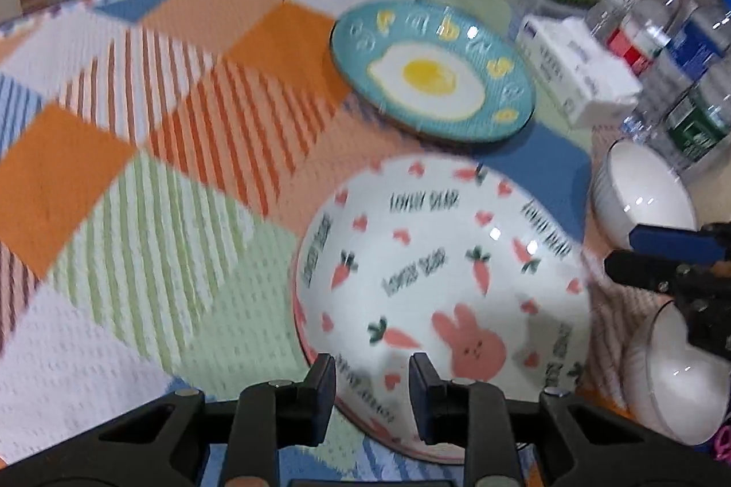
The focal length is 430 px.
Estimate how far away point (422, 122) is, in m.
0.333
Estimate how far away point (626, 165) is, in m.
0.343
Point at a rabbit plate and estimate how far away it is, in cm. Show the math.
Position in the image: (439, 277)
Edges: (358, 173), (499, 387)
Span in the image = √((499 − 358)² + (387 − 173)²) = 256 px
True span ≈ 16.1 cm
Depth = focal length × true span ÷ span in the image = 430 × 16.1 ÷ 256 = 27.0 cm
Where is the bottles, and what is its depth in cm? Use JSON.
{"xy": [708, 82], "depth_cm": 29.3}
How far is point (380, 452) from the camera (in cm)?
24.2
